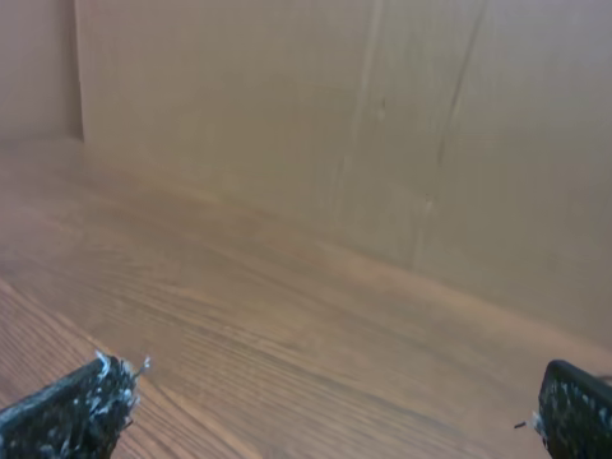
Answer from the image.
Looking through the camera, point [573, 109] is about 458 millimetres away.
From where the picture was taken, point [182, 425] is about 349 millimetres away.
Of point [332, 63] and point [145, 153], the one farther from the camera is point [145, 153].
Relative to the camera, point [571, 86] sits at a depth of 452 millimetres.
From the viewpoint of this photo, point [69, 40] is 967 millimetres away.
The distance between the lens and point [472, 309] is 550 millimetres.
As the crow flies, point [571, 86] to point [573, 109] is 26 millimetres.
